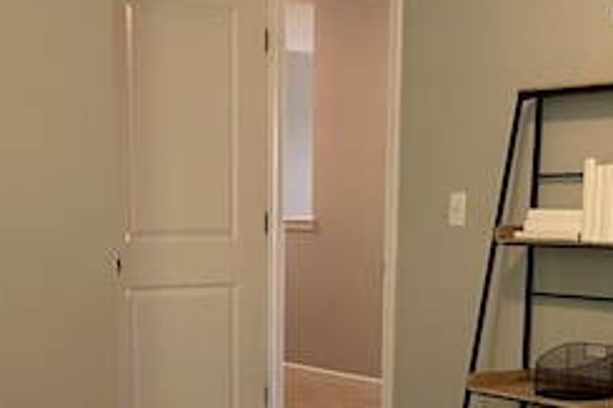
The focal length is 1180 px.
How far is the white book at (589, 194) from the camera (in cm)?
329.7
